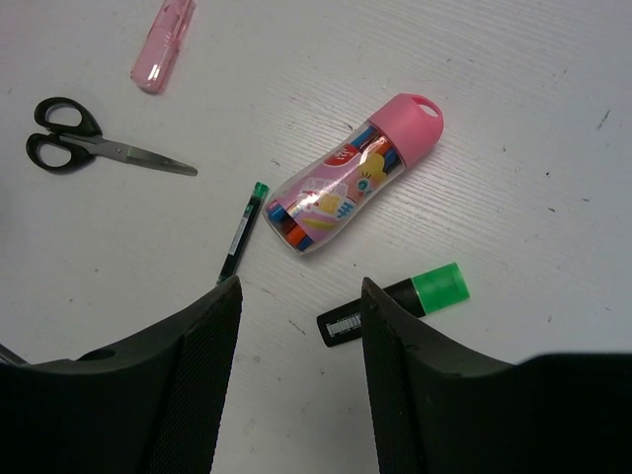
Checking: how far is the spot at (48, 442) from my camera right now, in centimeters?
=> Maybe 4.8 centimeters.
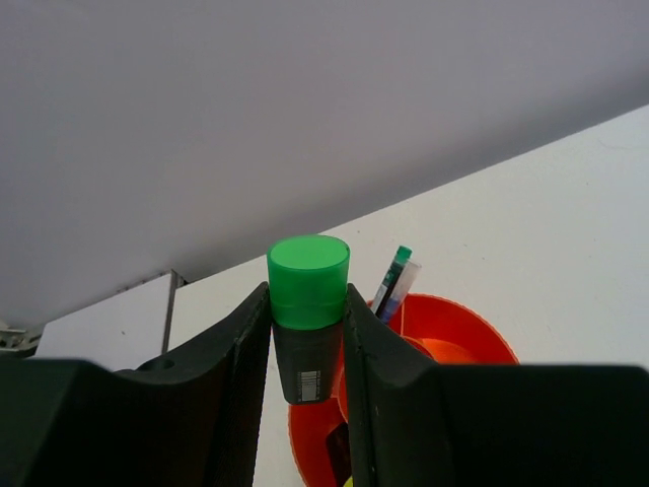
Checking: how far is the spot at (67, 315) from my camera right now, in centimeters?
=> Maybe 58.5 centimeters.
